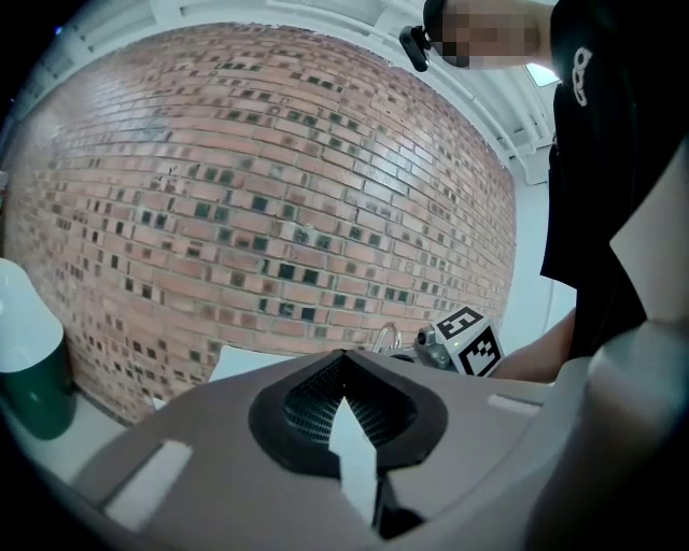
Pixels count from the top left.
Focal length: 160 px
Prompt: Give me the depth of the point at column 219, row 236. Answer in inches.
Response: The estimated depth of the point at column 219, row 236 from the camera is 16.3 in.

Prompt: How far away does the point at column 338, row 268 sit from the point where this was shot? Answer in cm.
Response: The depth of the point at column 338, row 268 is 54.4 cm.

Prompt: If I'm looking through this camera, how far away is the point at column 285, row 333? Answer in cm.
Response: The distance between the lens and the point at column 285, row 333 is 50.5 cm.

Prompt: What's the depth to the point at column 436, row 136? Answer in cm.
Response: The range from the camera to the point at column 436, row 136 is 65.8 cm.

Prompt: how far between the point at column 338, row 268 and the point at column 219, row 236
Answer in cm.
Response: From the point at column 338, row 268 to the point at column 219, row 236 it is 39.3 cm.

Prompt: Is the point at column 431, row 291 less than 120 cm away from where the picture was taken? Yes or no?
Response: Yes

